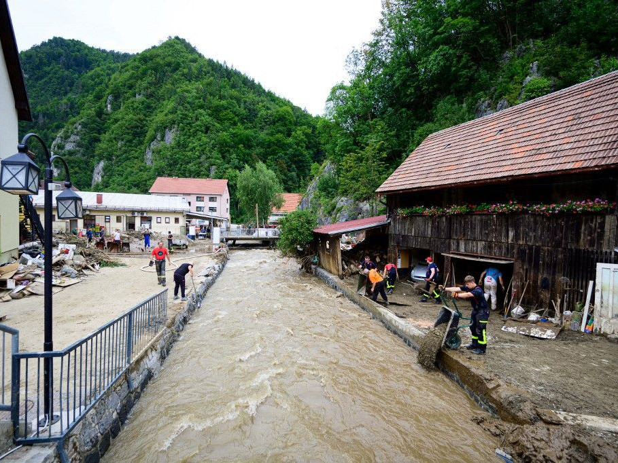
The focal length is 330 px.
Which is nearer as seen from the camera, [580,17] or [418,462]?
[418,462]

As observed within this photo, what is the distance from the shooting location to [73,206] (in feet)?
16.8

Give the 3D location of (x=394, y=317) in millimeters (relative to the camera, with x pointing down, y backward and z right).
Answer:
(2674, -10363, 2659)

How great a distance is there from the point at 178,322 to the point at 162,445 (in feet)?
16.4

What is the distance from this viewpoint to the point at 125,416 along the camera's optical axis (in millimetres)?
5708

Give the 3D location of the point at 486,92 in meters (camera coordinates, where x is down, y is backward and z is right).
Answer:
(-9.06, -21.70, 11.55)

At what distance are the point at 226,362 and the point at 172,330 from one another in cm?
197

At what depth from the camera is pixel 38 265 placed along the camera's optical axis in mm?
13564

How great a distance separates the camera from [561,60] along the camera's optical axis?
1795 cm

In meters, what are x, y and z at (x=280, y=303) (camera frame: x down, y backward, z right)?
(3.01, -13.85, -1.19)

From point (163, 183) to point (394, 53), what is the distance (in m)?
43.5

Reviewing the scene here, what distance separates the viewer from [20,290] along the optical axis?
36.2 ft

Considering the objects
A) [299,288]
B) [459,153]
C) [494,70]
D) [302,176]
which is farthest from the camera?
[302,176]

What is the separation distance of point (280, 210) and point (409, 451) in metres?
52.9

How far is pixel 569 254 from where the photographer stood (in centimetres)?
911

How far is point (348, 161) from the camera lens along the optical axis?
26.0 m

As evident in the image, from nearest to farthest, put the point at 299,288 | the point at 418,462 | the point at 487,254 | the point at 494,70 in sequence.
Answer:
1. the point at 418,462
2. the point at 487,254
3. the point at 299,288
4. the point at 494,70

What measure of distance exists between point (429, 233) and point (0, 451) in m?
13.6

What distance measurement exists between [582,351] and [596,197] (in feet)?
13.0

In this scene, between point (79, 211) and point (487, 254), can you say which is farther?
point (487, 254)

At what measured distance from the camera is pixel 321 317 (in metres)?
12.1

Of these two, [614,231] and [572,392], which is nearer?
[572,392]

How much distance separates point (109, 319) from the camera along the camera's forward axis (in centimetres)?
899
